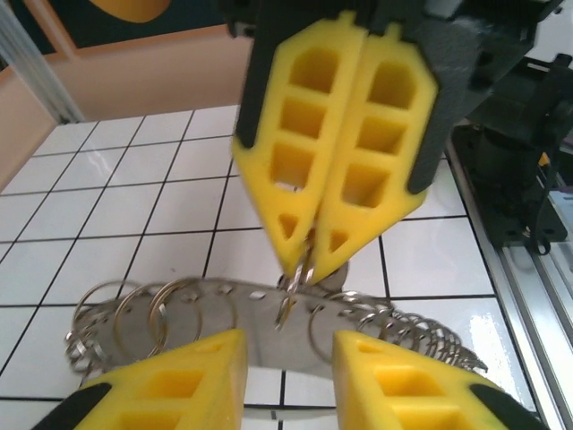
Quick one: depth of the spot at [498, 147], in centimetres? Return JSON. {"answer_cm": 36.9}
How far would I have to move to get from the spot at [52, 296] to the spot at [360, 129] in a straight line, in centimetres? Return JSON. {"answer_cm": 46.3}
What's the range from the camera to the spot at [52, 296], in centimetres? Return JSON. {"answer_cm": 42.2}
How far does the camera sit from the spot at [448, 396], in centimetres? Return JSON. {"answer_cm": 6.1}
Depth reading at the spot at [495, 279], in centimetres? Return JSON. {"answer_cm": 34.2}
